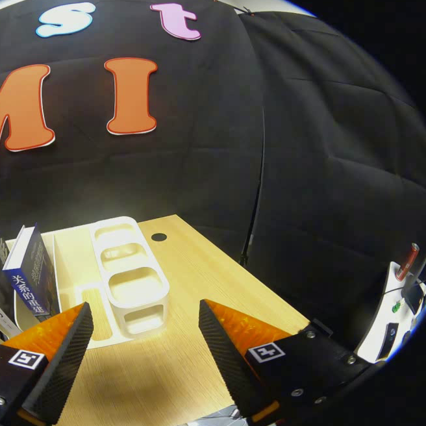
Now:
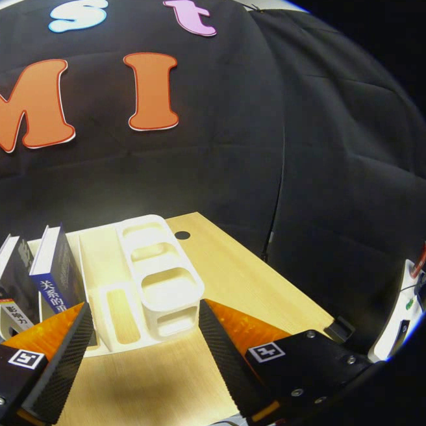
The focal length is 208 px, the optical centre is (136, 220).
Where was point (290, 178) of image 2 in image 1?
[269, 181]
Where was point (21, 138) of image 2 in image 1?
[3, 141]
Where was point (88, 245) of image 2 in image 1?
[63, 245]
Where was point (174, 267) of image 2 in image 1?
[141, 267]
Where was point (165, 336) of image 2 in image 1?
[135, 334]
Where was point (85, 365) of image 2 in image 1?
hidden
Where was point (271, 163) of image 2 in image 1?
[250, 167]
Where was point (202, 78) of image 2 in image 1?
[182, 83]
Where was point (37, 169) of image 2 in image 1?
[19, 171]
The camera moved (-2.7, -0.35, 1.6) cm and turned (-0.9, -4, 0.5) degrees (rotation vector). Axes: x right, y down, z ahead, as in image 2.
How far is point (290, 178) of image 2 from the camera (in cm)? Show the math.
Same point in image 1: (269, 181)
Lens distortion: too large to triangulate
Estimated depth ≈ 59.5 cm
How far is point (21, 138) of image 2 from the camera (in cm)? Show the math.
Same point in image 1: (3, 141)
Lens distortion: too large to triangulate
Estimated depth ≈ 43.8 cm
